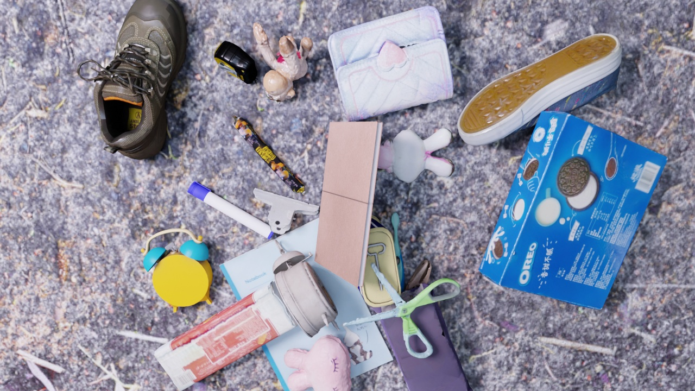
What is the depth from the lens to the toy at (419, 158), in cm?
72.2
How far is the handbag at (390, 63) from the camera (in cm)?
69.2
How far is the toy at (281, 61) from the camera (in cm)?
70.1
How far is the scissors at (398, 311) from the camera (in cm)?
67.5
